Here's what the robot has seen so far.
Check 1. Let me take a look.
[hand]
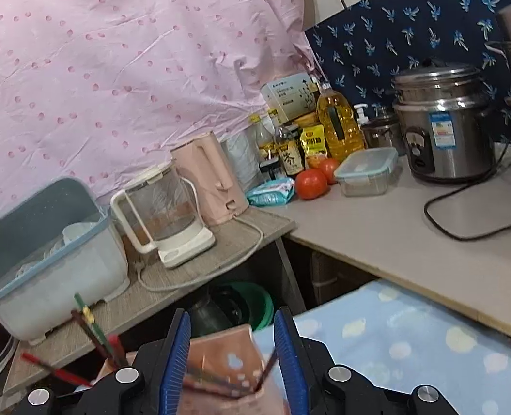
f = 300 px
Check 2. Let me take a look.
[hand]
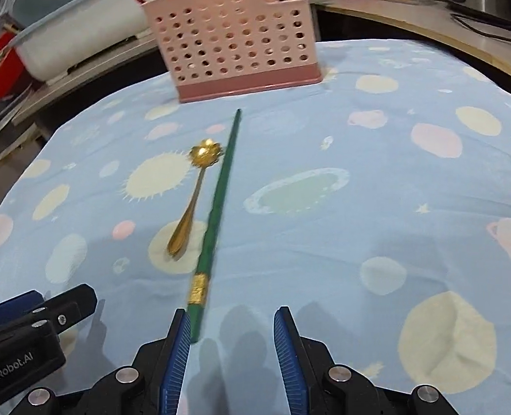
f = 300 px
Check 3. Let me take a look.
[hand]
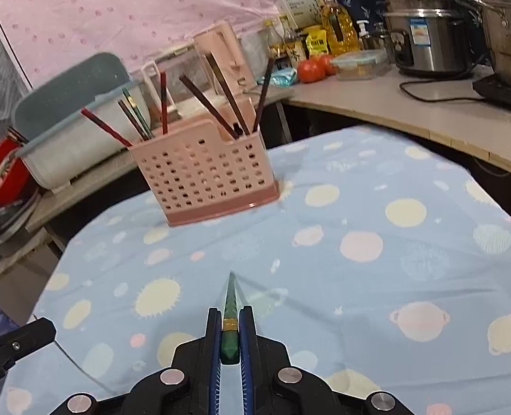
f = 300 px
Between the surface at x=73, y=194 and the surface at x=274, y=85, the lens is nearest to the surface at x=73, y=194.
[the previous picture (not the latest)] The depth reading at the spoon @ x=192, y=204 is 21.3 centimeters.
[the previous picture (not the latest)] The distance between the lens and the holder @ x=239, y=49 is 30.9 centimeters.
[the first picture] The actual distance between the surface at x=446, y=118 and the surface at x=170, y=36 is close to 83.5 centimeters.
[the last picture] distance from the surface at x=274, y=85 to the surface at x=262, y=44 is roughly 29.8 centimeters
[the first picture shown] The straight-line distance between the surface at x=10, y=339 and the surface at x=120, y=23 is 101.6 centimeters.
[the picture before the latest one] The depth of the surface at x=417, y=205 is 17.0 centimeters.
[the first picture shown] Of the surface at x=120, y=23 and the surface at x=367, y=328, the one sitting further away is the surface at x=120, y=23.
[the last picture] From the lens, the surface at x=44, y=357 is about 28.6 centimeters away.
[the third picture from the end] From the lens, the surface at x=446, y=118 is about 51.2 centimeters away.
